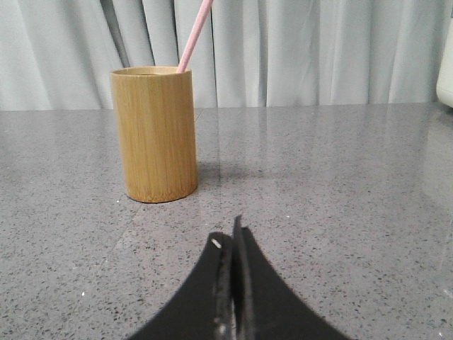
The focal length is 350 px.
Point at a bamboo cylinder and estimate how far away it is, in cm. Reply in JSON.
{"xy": [156, 133], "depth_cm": 33.7}
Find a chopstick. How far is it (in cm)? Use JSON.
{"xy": [194, 34], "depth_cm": 32.1}
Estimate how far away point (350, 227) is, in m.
0.308
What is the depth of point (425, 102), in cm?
73.1
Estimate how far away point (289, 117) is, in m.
0.670
